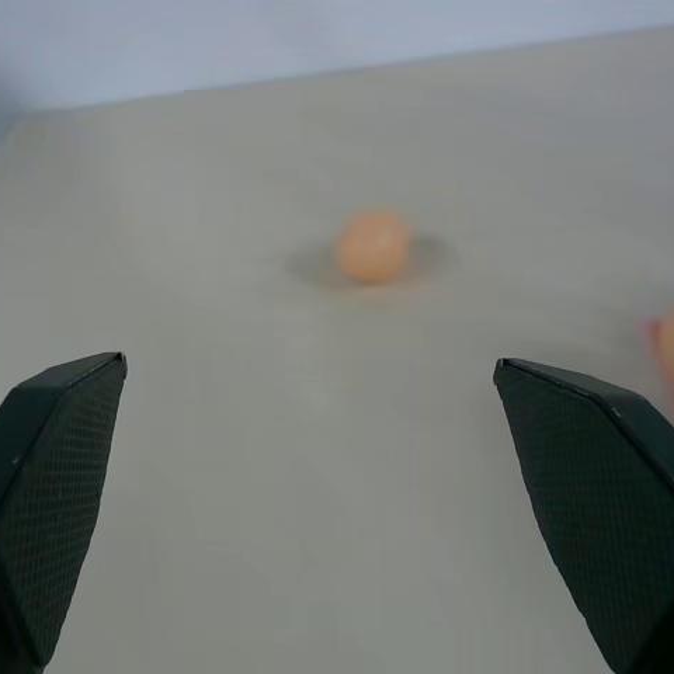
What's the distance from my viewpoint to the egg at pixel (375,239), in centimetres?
It's 30 centimetres away.

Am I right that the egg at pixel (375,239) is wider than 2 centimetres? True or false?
true

